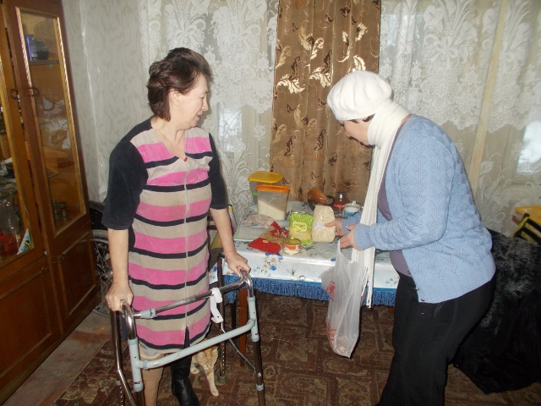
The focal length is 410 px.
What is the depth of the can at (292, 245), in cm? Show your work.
Opposite edges: (282, 246), (301, 246)
Physical size: about 9.2 cm
Apparent size = 301 - 282 = 19 px
Distance from the camera = focal length * physical size / apparent size = 410 * 9.2 / 19 = 198.5 cm
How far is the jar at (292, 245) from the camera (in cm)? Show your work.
Opposite edges: (282, 246), (301, 246)
Physical size: about 9.2 cm
Apparent size = 301 - 282 = 19 px
Distance from the camera = focal length * physical size / apparent size = 410 * 9.2 / 19 = 198.5 cm
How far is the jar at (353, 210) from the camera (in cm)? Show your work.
Opposite edges: (342, 209), (361, 209)
Physical size: about 10.5 cm
Apparent size = 361 - 342 = 19 px
Distance from the camera = focal length * physical size / apparent size = 410 * 10.5 / 19 = 226.6 cm
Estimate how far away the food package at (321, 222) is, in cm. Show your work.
Opposite edges: (325, 205), (322, 242)
Physical size: about 19.1 cm
Apparent size = sqrt((325 - 322)^2 + (242 - 205)^2) = 37 px
Distance from the camera = focal length * physical size / apparent size = 410 * 19.1 / 37 = 211.6 cm
